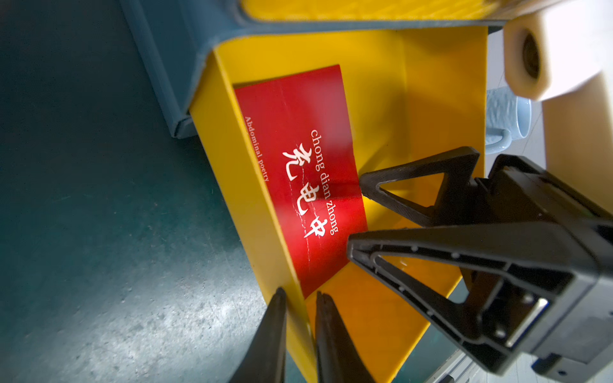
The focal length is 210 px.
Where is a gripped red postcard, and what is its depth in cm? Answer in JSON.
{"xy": [294, 108], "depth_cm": 12.9}
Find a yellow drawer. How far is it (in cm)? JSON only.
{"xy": [413, 73], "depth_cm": 18.8}
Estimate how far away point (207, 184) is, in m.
0.174
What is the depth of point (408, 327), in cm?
13.5
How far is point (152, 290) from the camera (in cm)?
15.6
